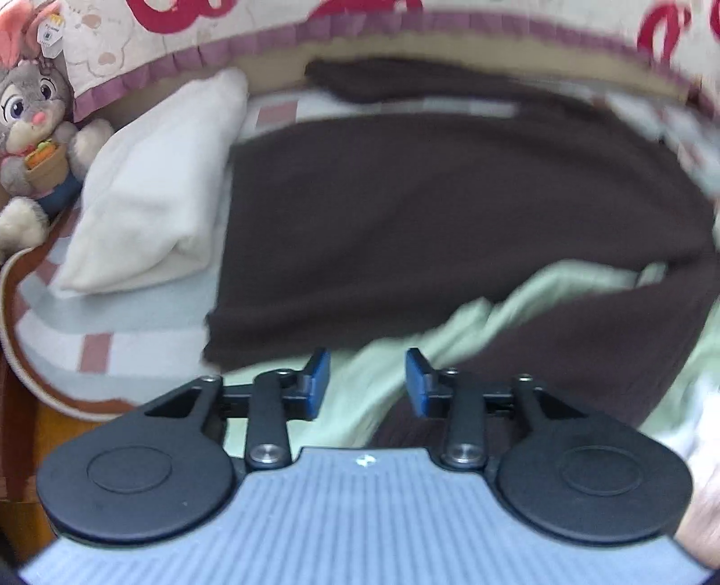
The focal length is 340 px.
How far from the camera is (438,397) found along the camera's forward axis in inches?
3.94

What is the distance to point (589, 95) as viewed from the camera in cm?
48.8

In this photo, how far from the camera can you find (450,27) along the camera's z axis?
0.403 m

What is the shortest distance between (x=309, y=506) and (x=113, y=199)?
431 millimetres

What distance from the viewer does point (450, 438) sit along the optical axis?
2.73 inches

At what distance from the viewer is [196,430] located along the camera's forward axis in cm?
6.8

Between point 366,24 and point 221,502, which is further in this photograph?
point 366,24

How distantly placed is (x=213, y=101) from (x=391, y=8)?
1.017 feet

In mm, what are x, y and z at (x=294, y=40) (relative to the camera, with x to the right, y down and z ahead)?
(-110, -395, 413)

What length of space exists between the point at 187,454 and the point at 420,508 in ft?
0.160

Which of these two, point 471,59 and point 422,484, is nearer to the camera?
point 422,484

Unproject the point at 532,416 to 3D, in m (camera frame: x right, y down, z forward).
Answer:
(0.043, 0.032, 0.075)

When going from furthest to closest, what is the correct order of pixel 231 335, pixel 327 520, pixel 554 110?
pixel 554 110 → pixel 231 335 → pixel 327 520

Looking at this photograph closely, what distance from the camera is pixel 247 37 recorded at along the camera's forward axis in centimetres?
38.9

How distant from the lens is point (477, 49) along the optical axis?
43.8 centimetres

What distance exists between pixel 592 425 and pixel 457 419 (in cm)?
3.6

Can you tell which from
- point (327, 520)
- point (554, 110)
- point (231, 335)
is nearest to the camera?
point (327, 520)

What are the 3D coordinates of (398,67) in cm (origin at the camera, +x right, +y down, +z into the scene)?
(5.7, -37.0, 46.4)

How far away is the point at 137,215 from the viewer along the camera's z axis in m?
0.317

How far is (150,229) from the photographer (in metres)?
0.316

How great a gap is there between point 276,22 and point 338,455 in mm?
553

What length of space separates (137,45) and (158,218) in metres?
0.345
